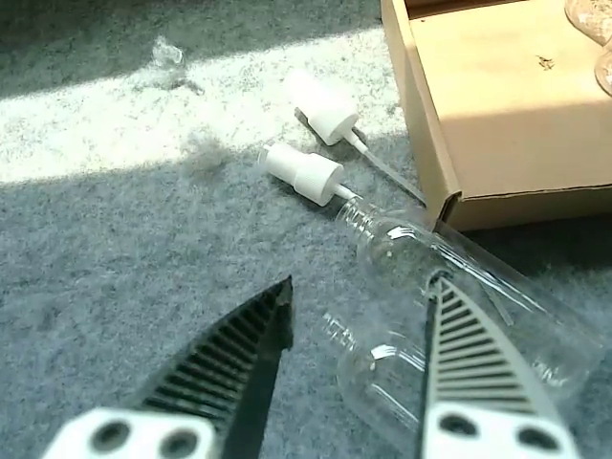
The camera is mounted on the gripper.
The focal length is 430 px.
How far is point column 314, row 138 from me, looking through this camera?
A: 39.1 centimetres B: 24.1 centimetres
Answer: B
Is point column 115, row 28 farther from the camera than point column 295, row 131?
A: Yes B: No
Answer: A
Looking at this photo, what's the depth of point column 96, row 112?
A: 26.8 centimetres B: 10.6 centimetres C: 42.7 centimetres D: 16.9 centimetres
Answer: A
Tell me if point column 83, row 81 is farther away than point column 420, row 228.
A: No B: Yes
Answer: B
